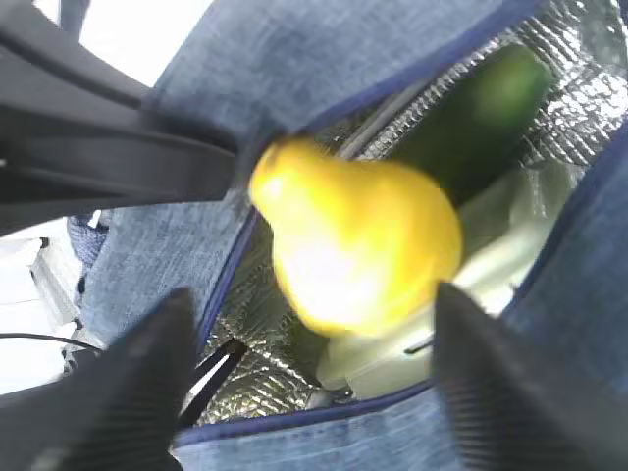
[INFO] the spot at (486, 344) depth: 89 millimetres.
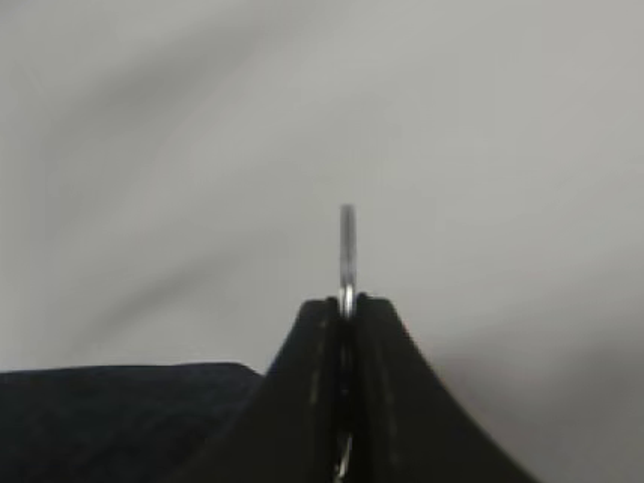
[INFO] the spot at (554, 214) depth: 282 millimetres.
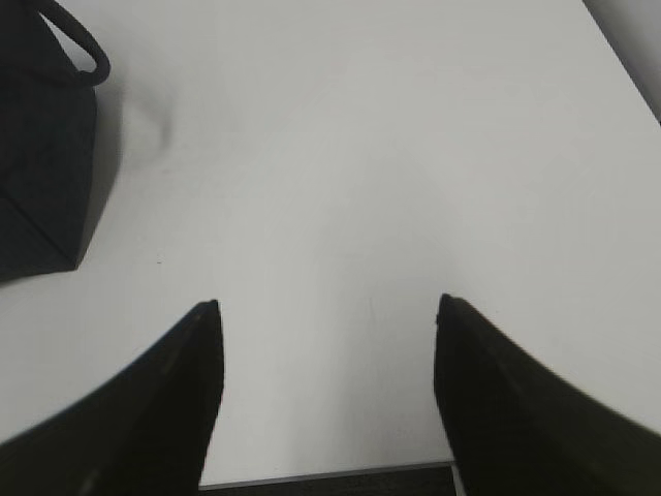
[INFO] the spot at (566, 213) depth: 399 millimetres.
